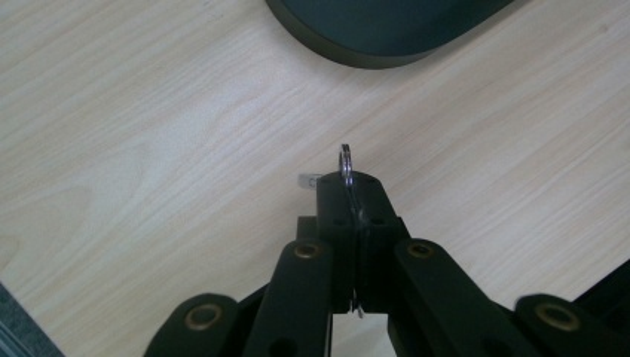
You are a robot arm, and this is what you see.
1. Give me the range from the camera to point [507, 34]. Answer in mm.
210 mm
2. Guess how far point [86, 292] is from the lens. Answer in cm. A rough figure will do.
19 cm
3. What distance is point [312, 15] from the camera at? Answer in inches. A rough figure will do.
7 in
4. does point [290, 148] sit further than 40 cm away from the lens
no
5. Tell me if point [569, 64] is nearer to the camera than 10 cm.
no
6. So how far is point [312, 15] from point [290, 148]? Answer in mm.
75 mm
